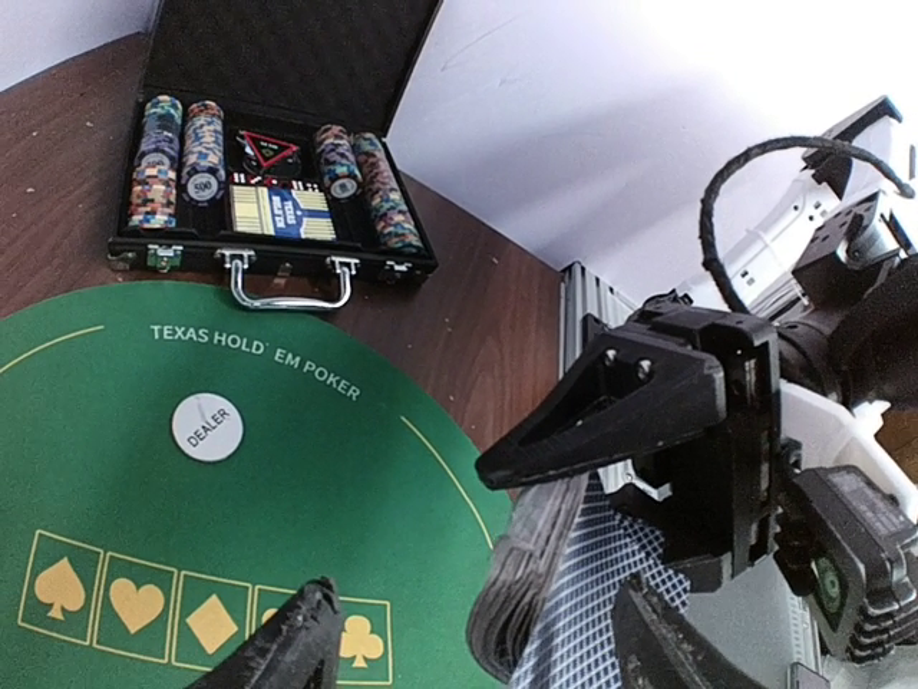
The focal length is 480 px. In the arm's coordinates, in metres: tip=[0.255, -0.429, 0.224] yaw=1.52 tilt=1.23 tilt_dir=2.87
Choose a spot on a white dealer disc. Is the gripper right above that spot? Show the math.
White dealer disc: pixel (205, 419)
Spot straight below the gripper: (286, 657)
Gap right in the image ≈ -0.084 m
Gap up in the image ≈ 0.132 m
Image right, in the arm's axes = (cos(yaw), sin(yaw)) = (cos(1.52), sin(1.52)) = (0.051, 0.999)
Image up, in the arm's axes = (-sin(yaw), cos(yaw)) = (-0.999, 0.051)
Move = gap right × image right + gap up × image up = -0.084 × (0.051, 0.999) + 0.132 × (-0.999, 0.051) = (-0.136, -0.077) m
New position = tip + move = (0.255, -0.429) + (-0.136, -0.077) = (0.119, -0.506) m
Length of the move = √((-0.136)² + (-0.077)²) = 0.156 m
Lined up (within 0.02 m)? 0.156 ≥ 0.02, so no
